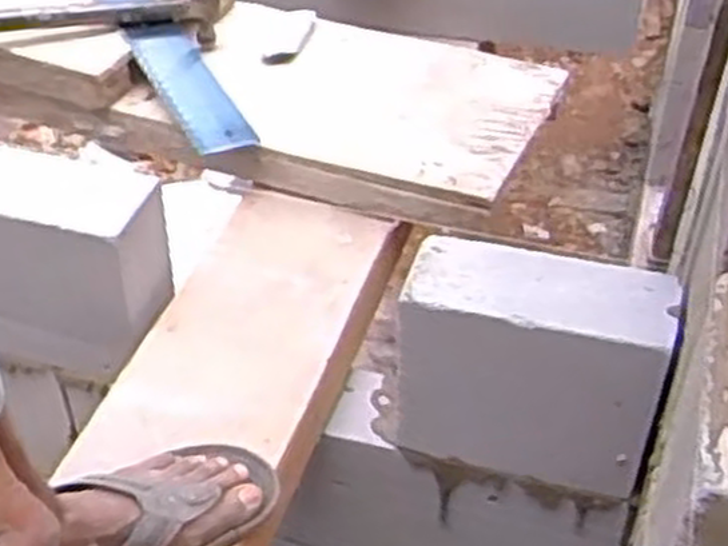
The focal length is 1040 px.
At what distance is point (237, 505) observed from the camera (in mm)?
821

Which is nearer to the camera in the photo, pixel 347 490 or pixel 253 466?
pixel 253 466

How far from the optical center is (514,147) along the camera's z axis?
3.783 ft

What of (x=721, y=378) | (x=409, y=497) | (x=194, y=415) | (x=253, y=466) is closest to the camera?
(x=721, y=378)

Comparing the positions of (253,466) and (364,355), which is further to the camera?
(364,355)

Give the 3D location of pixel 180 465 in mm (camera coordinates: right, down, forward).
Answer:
(-151, 159, 855)

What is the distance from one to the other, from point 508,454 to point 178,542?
0.330m

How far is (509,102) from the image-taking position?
1.227 metres

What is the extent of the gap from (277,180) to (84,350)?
28.6 centimetres

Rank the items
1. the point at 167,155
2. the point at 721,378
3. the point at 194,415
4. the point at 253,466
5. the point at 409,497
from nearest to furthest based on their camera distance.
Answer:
the point at 721,378 < the point at 253,466 < the point at 194,415 < the point at 409,497 < the point at 167,155

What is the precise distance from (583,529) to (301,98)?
2.020 feet

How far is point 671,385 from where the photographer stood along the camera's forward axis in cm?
84.2

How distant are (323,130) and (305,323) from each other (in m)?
0.297

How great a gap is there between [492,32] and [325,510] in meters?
0.694

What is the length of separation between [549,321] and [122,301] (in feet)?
1.325

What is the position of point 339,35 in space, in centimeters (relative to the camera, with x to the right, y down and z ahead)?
(-3.0, -30.7, 136.6)

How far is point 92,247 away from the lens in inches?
38.45

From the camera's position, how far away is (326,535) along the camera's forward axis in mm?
1131

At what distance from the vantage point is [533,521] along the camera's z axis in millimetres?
1010

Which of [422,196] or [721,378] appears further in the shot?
[422,196]

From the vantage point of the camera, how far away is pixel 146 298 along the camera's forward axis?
3.441 feet

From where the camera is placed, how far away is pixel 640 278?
0.932m

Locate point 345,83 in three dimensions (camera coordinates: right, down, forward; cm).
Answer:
(-2.3, -23.4, 130.1)
